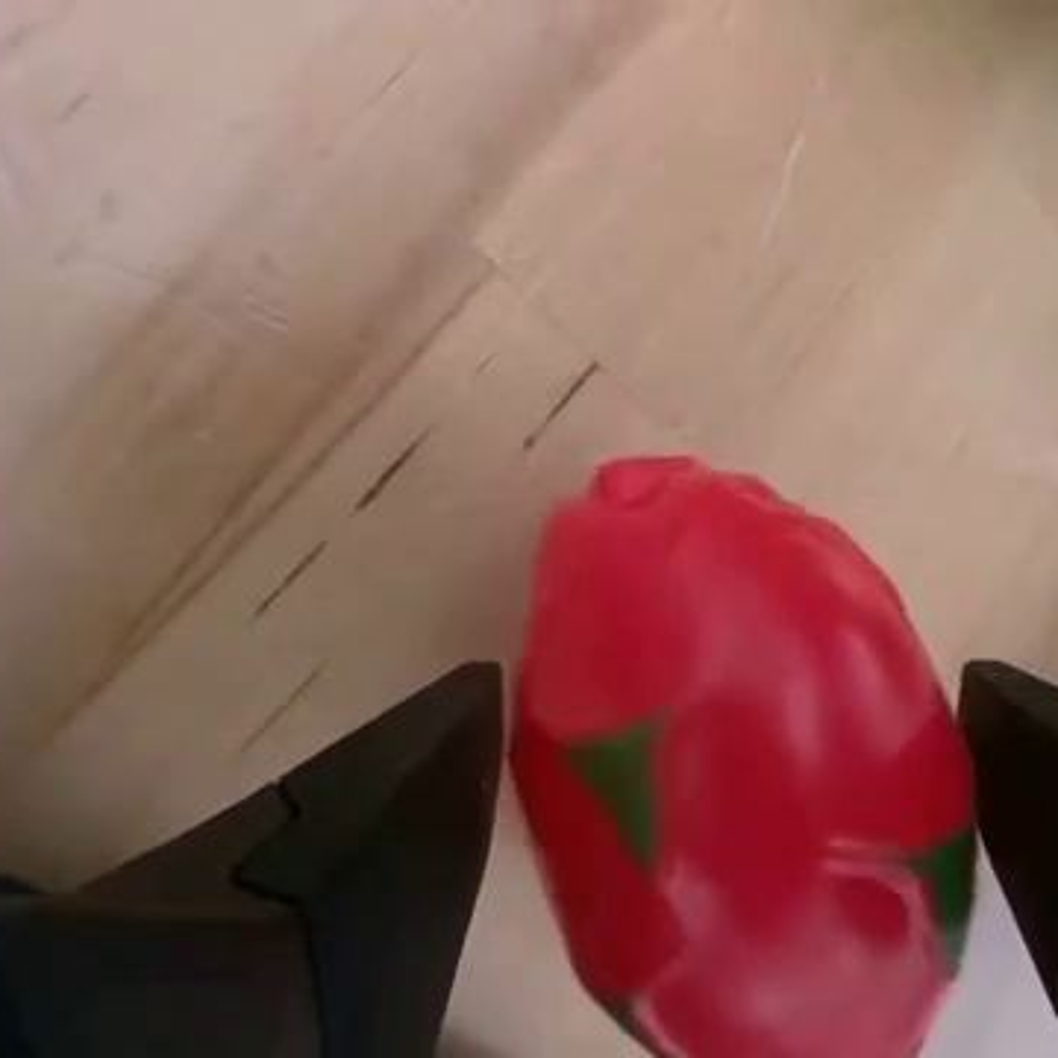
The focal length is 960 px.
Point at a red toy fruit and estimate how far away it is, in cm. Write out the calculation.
Location: (736, 768)
Edge pixels: (509, 756), (971, 756)
Span in pixels = 971 - 509 = 462 px
True span ≈ 4.5 cm
Distance = focal length × true span / span in pixels = 960 × 4.5 / 462 = 9.4 cm
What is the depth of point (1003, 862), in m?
0.097
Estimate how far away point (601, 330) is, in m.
0.116
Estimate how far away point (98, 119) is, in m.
0.092
